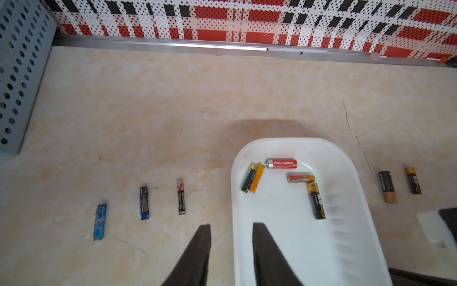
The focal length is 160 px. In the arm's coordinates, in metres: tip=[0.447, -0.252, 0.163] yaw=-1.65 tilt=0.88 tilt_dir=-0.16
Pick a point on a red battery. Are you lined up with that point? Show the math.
Red battery: at (282, 163)
Where the gripper would land if lowered straight down: (220, 222)
Offset right in the picture: about 0.097 m
Offset up in the picture: about 0.080 m
Picture right, in the arm's axes = (cos(yaw), sin(yaw)) = (cos(-1.65), sin(-1.65)) = (-0.079, -0.997)
Picture up, in the arm's axes = (-sin(yaw), cos(yaw)) = (0.997, -0.079)
Move = offset right * picture right + offset up * picture up = 0.097 * (-0.079, -0.997) + 0.080 * (0.997, -0.079) = (0.072, -0.103) m
New position = tip + move = (0.447, -0.252) + (0.072, -0.103) = (0.519, -0.355) m
Distance to move = sqrt(0.072^2 + (-0.103)^2) = 0.126 m
Lined up (within 0.02 m)? 0.126 >= 0.02, so no
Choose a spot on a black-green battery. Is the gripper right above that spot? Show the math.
Black-green battery: at (247, 179)
Where the gripper would land if lowered straight down: (220, 222)
Offset right in the picture: about 0.041 m
Offset up in the picture: about 0.056 m
Picture right, in the arm's axes = (cos(yaw), sin(yaw)) = (cos(-1.65), sin(-1.65)) = (-0.079, -0.997)
Picture up, in the arm's axes = (-sin(yaw), cos(yaw)) = (0.997, -0.079)
Move = offset right * picture right + offset up * picture up = 0.041 * (-0.079, -0.997) + 0.056 * (0.997, -0.079) = (0.053, -0.045) m
New position = tip + move = (0.447, -0.252) + (0.053, -0.045) = (0.500, -0.297) m
Distance to move = sqrt(0.053^2 + (-0.045)^2) = 0.070 m
Lined up (within 0.02 m)? 0.070 >= 0.02, so no
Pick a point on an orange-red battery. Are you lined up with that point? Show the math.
Orange-red battery: at (300, 178)
Where the gripper would land if lowered straight down: (220, 222)
Offset right in the picture: about 0.126 m
Offset up in the picture: about 0.059 m
Picture right, in the arm's axes = (cos(yaw), sin(yaw)) = (cos(-1.65), sin(-1.65)) = (-0.079, -0.997)
Picture up, in the arm's axes = (-sin(yaw), cos(yaw)) = (0.997, -0.079)
Move = offset right * picture right + offset up * picture up = 0.126 * (-0.079, -0.997) + 0.059 * (0.997, -0.079) = (0.049, -0.130) m
New position = tip + move = (0.447, -0.252) + (0.049, -0.130) = (0.496, -0.382) m
Distance to move = sqrt(0.049^2 + (-0.130)^2) = 0.139 m
Lined up (within 0.02 m)? 0.139 >= 0.02, so no
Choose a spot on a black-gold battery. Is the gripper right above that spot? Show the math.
Black-gold battery: at (315, 201)
Where the gripper would land if lowered straight down: (220, 222)
Offset right in the picture: about 0.143 m
Offset up in the picture: about 0.025 m
Picture right, in the arm's axes = (cos(yaw), sin(yaw)) = (cos(-1.65), sin(-1.65)) = (-0.079, -0.997)
Picture up, in the arm's axes = (-sin(yaw), cos(yaw)) = (0.997, -0.079)
Move = offset right * picture right + offset up * picture up = 0.143 * (-0.079, -0.997) + 0.025 * (0.997, -0.079) = (0.014, -0.145) m
New position = tip + move = (0.447, -0.252) + (0.014, -0.145) = (0.461, -0.397) m
Distance to move = sqrt(0.014^2 + (-0.145)^2) = 0.146 m
Lined up (within 0.02 m)? 0.146 >= 0.02, so no
